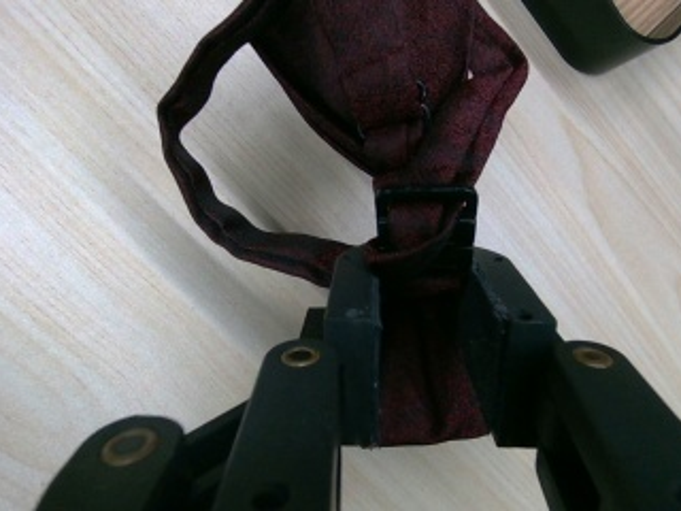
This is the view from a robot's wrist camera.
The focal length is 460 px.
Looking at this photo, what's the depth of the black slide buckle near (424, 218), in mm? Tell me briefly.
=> Approximately 89 mm.
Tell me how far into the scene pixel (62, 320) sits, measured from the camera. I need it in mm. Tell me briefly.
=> 139 mm.
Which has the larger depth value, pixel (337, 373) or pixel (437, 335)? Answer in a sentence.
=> Pixel (437, 335) is deeper.
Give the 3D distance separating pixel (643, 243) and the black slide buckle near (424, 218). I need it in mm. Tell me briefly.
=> About 149 mm apart.
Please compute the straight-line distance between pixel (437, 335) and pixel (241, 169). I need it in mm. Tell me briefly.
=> roughly 87 mm
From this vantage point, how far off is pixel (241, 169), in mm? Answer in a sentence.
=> Its depth is about 152 mm.
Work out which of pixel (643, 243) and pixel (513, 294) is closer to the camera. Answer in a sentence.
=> Pixel (513, 294) is closest.
